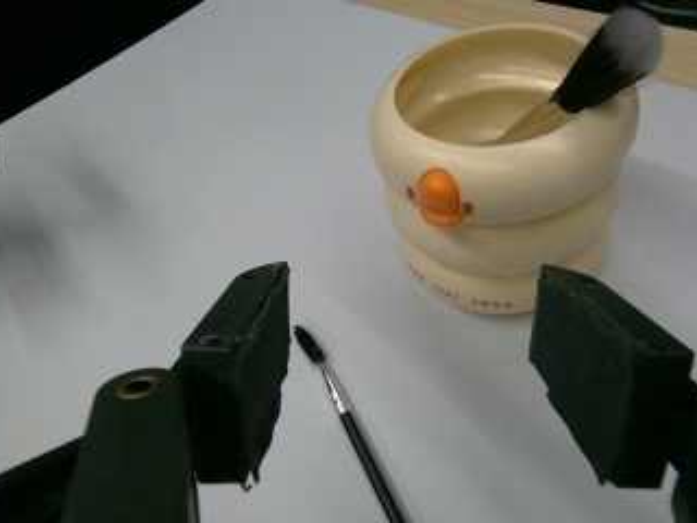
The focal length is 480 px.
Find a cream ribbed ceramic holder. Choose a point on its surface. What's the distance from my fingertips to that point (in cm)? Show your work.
Where the fingertips would meet: pixel (402, 289), depth ≈ 11.2 cm
Cream ribbed ceramic holder: pixel (502, 208), depth ≈ 16.3 cm
Ahead = object depth - fingertip depth = 16.3 - 11.2 = 5.1 cm
Right of the fingertips ≈ 3.8 cm
Down from the fingertips ≈ -2.5 cm
Total distance = √(ahead² + right² + down²) = √(5.1² + 3.8² + (-2.5)²) = 6.8 cm
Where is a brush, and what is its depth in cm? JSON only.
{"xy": [621, 55], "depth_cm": 13.8}
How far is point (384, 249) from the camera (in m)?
0.272
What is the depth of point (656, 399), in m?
0.069
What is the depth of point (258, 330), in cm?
7.6
